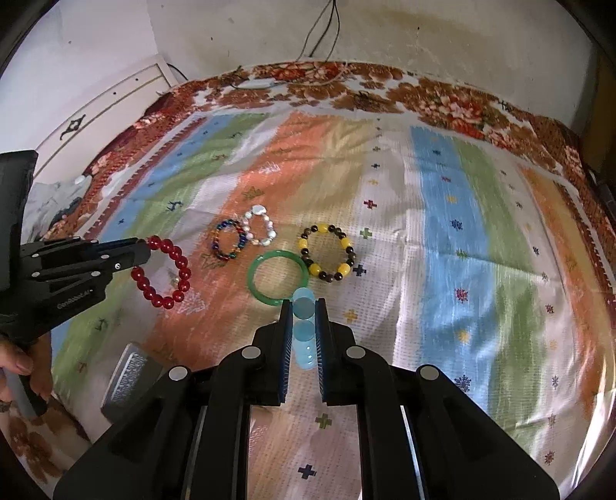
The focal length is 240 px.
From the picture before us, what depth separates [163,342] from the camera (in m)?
0.234

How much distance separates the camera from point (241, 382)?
2.49 inches

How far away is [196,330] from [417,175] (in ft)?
1.375

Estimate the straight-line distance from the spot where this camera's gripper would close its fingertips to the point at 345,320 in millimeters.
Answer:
129

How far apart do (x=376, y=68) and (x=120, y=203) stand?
3.026ft

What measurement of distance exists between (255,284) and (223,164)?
29.4 centimetres

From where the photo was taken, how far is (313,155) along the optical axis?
0.435 metres

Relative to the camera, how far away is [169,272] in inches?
11.49

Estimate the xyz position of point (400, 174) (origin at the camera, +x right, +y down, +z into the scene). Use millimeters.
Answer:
(164, -138, 379)

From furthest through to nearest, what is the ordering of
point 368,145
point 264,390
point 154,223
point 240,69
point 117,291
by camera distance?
1. point 240,69
2. point 368,145
3. point 154,223
4. point 117,291
5. point 264,390

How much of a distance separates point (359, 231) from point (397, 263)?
66 mm

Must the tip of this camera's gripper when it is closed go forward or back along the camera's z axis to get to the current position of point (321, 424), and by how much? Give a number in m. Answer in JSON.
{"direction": "forward", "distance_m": 0.049}

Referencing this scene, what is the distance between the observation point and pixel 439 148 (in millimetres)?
445

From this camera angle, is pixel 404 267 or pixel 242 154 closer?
pixel 404 267

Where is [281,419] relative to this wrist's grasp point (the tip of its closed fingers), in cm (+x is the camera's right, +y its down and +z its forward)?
(-2.6, 12.3, 5.5)

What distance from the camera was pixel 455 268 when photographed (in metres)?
0.269

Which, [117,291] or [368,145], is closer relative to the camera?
[117,291]

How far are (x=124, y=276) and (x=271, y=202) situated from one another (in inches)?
10.57

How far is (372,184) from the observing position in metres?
0.366

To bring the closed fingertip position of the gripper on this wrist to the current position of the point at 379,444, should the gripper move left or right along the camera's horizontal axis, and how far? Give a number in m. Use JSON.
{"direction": "right", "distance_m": 0.016}

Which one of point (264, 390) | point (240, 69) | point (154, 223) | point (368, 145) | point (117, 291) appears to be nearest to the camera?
point (264, 390)

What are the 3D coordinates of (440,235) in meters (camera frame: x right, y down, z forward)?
(0.188, -0.023, 0.298)

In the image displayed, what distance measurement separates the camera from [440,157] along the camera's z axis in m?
0.423

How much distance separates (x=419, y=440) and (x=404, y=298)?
22.3 centimetres

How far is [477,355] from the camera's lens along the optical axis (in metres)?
0.202

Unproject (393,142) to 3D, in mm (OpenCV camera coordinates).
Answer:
(187, -238, 451)
